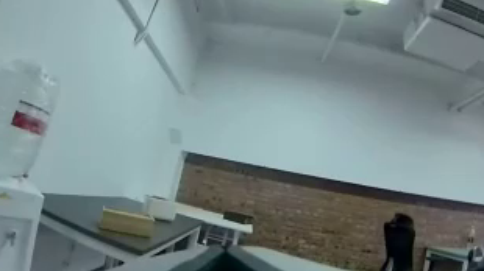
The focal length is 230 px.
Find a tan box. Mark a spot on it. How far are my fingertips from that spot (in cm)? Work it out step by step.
Where the fingertips would meet: at (239, 246), depth ~ 11.0 cm
Tan box: at (125, 223), depth ~ 92.8 cm
Ahead = object depth - fingertip depth = 92.8 - 11.0 = 81.8 cm
Right of the fingertips ~ -42.1 cm
Down from the fingertips ~ 31.1 cm
Distance = sqrt(ahead**2 + right**2 + down**2) = sqrt(81.8**2 + (-42.1)**2 + 31.1**2) = 97.1 cm
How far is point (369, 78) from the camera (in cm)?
285.9
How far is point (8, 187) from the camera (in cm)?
64.2
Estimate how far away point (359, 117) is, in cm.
275.1
